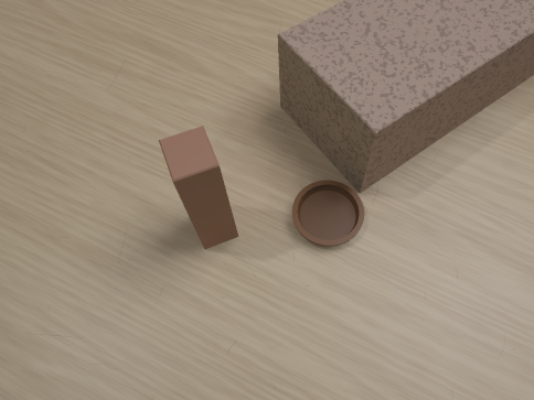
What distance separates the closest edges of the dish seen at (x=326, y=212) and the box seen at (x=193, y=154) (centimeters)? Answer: 4
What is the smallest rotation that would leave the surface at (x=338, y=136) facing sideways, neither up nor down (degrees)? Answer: 0
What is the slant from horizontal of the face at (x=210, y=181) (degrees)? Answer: 90
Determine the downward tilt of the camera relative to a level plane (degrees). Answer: 63
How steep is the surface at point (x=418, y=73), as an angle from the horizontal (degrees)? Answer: 0
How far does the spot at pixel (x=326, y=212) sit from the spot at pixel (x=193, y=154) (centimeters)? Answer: 12
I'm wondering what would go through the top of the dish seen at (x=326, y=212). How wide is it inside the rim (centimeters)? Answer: 4
